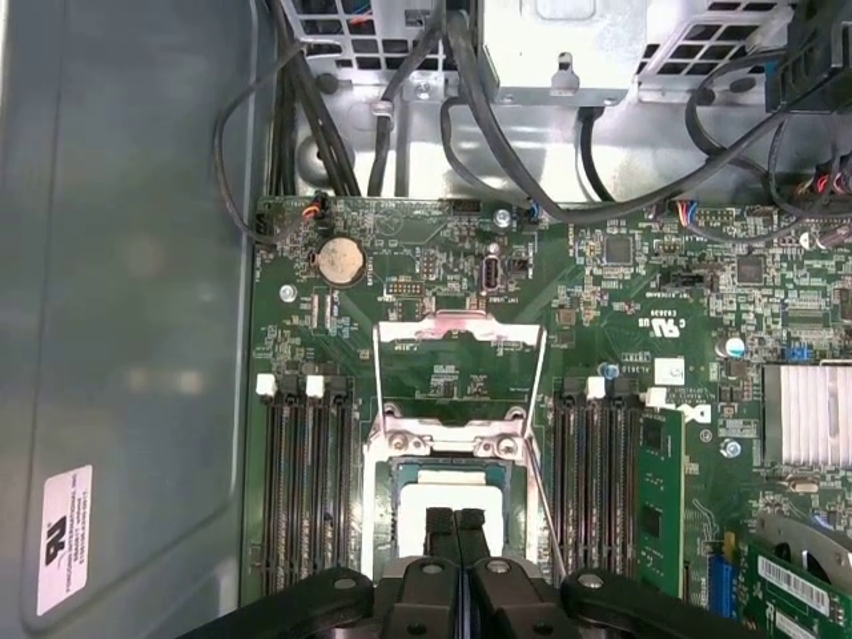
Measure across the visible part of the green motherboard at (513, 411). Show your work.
True span: about 22.6 cm
Edge pixels: (249, 395), (764, 427)
Span in pixels = sqrt((764 - 249)^2 + (427 - 395)^2) = 516 px
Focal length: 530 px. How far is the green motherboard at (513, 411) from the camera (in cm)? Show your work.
Depth = focal length * true span / span in pixels = 530 * 22.6 / 516 = 23.2 cm
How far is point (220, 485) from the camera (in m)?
0.21
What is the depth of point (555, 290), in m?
0.23
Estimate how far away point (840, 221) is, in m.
0.23
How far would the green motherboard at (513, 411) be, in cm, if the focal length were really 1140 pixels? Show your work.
Depth = focal length * true span / span in pixels = 1140 * 22.6 / 516 = 49.9 cm
